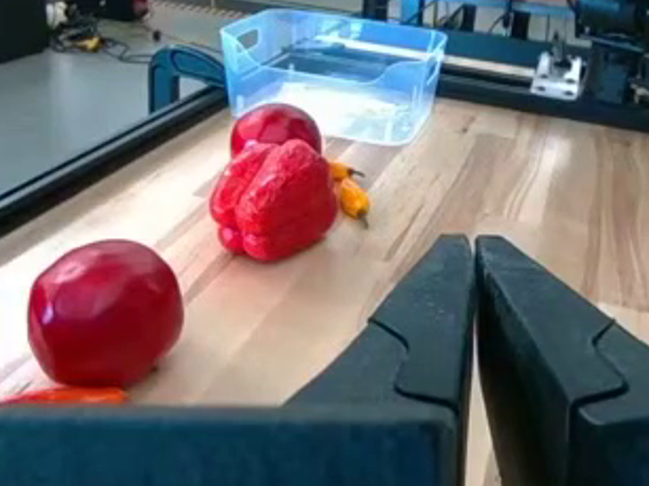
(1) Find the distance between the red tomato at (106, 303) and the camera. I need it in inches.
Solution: The camera is 11.7 in from the red tomato at (106, 303).
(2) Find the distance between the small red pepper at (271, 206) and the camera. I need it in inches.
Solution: The camera is 16.2 in from the small red pepper at (271, 206).
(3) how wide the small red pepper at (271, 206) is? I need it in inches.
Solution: That'd be about 2.9 in.
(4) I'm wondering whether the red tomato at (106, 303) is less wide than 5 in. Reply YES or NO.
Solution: YES.
